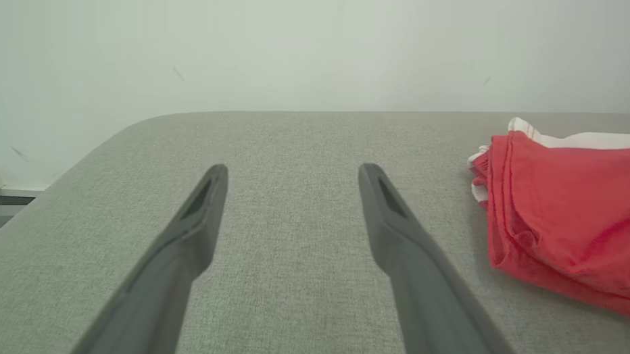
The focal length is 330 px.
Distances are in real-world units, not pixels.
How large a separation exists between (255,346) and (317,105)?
1.684 feet

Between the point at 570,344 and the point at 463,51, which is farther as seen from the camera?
the point at 463,51

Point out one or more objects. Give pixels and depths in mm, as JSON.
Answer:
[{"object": "garment", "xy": [590, 225], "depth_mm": 216}]

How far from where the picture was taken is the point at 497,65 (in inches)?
23.61

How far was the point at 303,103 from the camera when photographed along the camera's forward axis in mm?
645

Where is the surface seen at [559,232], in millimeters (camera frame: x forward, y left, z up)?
(213, -152, -34)

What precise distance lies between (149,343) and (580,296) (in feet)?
0.801

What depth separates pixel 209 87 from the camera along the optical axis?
63.5 centimetres

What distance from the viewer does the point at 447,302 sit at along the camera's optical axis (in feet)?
0.223

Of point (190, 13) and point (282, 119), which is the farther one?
point (190, 13)

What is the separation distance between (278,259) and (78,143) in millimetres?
719

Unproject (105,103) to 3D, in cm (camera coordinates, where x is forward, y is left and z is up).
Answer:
(66.1, 44.8, 15.9)

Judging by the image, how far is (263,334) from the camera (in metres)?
0.203

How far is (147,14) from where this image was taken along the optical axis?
0.568m

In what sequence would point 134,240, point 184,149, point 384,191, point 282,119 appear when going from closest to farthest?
1. point 384,191
2. point 134,240
3. point 184,149
4. point 282,119

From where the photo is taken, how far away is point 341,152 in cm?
36.2

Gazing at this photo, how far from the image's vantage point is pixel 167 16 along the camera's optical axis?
569 millimetres

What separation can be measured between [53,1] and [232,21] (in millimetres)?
355
